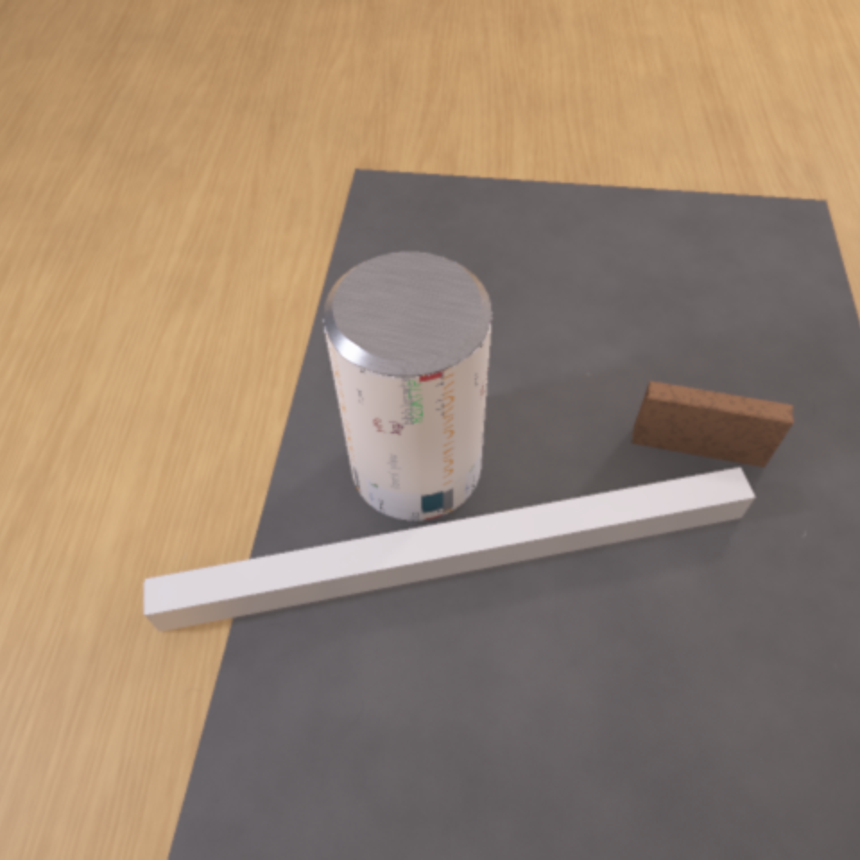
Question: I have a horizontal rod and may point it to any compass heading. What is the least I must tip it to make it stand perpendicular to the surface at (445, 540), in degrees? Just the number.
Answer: 90

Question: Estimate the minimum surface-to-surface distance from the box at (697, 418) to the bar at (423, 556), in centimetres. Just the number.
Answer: 1.7

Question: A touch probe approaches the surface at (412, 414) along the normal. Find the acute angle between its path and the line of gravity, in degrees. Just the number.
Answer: 90

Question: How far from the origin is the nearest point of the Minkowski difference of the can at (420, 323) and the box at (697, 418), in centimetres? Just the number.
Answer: 8.2

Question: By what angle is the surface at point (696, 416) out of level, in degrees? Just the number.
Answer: 89

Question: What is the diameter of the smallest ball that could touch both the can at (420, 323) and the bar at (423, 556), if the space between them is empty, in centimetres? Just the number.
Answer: 1.2

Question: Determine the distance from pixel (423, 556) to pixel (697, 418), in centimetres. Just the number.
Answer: 15.1

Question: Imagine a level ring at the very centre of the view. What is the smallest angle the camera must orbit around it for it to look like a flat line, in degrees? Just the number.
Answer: 55

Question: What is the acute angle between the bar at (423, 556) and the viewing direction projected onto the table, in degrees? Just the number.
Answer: 80

